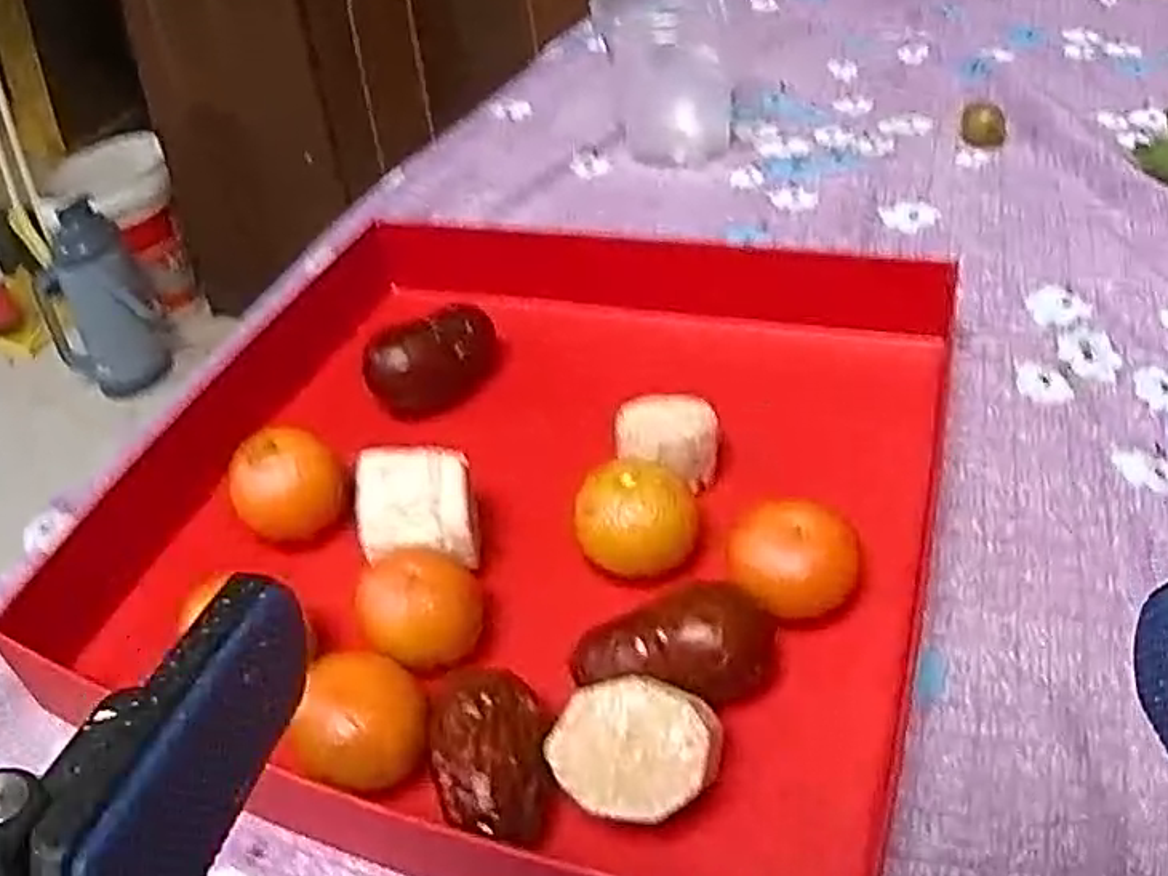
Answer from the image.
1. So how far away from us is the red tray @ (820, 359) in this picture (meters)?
0.345 meters from the camera.
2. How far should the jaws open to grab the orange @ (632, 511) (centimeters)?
I'd estimate 3.3 centimeters.
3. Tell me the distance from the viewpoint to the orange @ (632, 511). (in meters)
About 0.251 meters.
